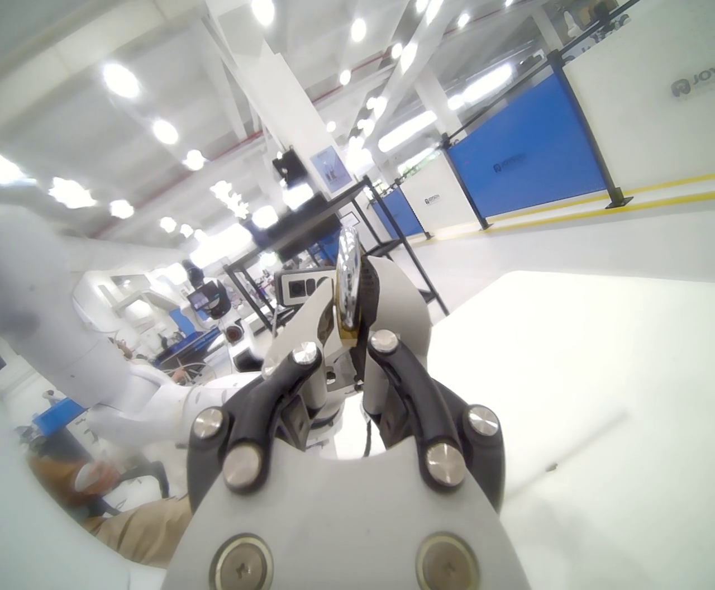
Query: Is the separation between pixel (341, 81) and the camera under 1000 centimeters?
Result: yes
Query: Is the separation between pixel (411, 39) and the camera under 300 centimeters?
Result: no
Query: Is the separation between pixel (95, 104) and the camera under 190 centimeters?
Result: no
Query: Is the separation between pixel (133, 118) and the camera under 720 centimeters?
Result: yes
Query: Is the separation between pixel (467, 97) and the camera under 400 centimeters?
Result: no
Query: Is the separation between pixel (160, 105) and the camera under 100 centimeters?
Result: no
